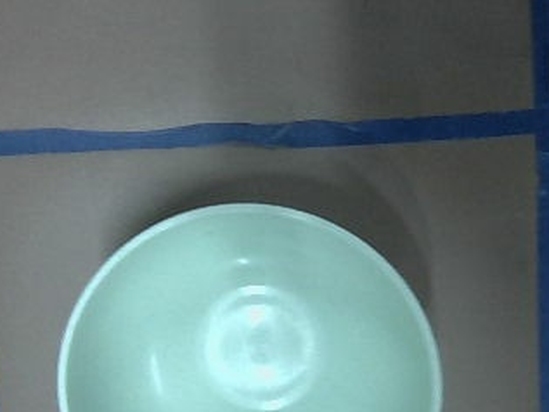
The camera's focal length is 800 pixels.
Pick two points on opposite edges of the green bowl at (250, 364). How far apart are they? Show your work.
True size ≈ 13.4 cm
Edges: (59, 385), (440, 385)
Size in the image = 440 − 59 = 381 px
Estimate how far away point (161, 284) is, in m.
0.307
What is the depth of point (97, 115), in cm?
31.9
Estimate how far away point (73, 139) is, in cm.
32.0
